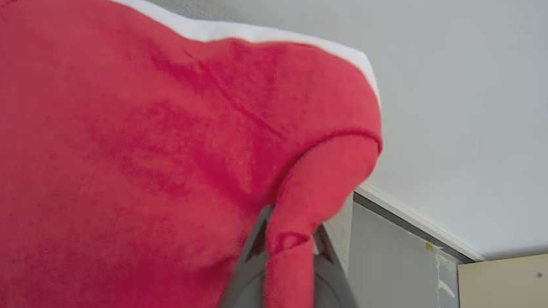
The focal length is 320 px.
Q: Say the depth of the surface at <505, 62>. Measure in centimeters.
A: Approx. 36.1 cm
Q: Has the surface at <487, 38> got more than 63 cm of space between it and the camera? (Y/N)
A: N
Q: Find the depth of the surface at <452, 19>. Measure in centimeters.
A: Approx. 34.6 cm
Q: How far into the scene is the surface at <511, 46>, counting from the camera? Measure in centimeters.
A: Approx. 34.5 cm
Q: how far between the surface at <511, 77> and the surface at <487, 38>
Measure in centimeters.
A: Approx. 6.5 cm
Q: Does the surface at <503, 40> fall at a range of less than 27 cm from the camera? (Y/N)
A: N
